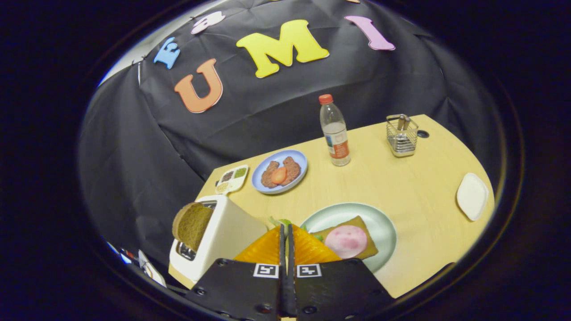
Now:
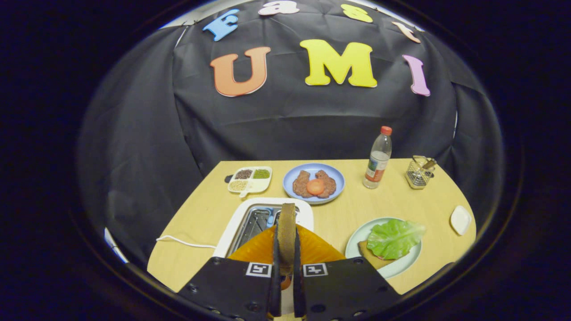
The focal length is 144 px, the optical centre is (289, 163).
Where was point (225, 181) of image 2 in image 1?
[215, 185]
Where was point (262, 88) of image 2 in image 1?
[223, 95]
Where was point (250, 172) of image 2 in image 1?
[232, 173]
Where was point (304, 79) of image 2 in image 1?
[255, 74]
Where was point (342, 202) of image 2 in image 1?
[304, 187]
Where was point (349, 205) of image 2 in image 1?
[312, 190]
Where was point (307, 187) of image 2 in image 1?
[271, 177]
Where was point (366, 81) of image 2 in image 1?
[315, 54]
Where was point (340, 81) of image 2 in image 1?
[288, 63]
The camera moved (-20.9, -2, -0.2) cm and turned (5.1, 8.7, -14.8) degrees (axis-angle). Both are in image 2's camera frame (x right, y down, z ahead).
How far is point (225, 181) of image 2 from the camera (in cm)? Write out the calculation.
Match in image 1: (215, 185)
Lens distortion: too large to triangulate
Estimated depth ≈ 56.2 cm
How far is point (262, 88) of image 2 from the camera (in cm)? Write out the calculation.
Match in image 1: (223, 95)
Lens distortion: too large to triangulate
Estimated depth ≈ 62.7 cm
